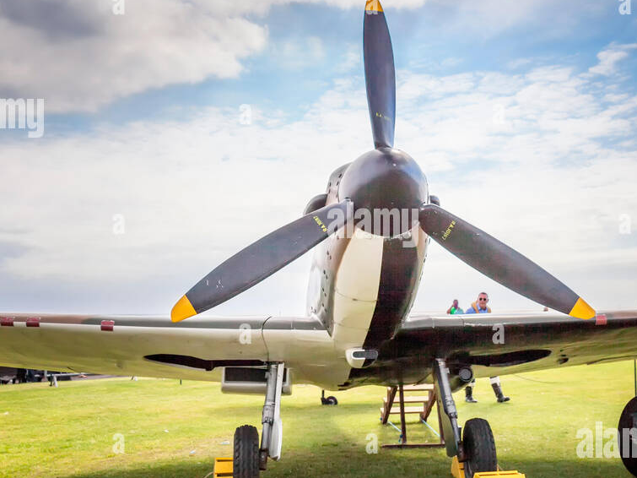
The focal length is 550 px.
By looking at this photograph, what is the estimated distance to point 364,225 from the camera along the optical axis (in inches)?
216

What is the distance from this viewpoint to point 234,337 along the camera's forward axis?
6.77 metres

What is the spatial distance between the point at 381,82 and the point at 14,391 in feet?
67.9

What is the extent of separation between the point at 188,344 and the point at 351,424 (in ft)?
22.4

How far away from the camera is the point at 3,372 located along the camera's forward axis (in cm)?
2779

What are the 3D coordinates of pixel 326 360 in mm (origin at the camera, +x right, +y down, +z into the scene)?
(122, 1551, 7029)

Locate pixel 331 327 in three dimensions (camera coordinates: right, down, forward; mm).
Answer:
(173, 1044, 6501)

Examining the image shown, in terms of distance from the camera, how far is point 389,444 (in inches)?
382

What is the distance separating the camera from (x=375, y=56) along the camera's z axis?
19.9ft

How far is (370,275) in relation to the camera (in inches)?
229

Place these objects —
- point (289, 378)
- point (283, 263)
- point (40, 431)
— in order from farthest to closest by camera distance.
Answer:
point (40, 431), point (289, 378), point (283, 263)

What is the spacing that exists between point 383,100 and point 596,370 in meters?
23.3

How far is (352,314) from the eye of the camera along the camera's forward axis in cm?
616

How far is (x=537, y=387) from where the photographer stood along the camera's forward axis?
719 inches

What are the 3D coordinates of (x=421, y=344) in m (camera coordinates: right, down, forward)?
(1.31, 1.33, 6.83)

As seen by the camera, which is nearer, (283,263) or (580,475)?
(283,263)

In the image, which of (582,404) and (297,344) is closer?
(297,344)

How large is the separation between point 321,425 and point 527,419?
4644mm

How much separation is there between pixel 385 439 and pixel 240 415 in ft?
16.8

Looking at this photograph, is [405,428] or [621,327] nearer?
[621,327]

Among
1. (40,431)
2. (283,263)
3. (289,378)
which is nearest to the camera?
(283,263)

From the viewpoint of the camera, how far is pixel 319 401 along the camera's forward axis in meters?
18.0

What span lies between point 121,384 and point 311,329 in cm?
2065
